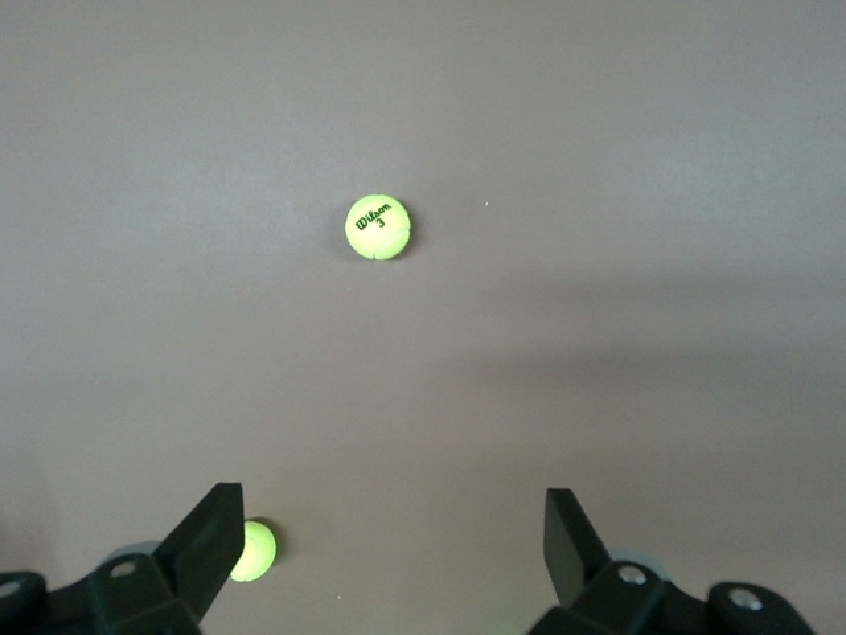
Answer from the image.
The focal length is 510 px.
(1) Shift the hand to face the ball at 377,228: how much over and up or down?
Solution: 41 millimeters left, 127 millimeters up
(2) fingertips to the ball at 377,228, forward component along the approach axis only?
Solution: 372 millimeters
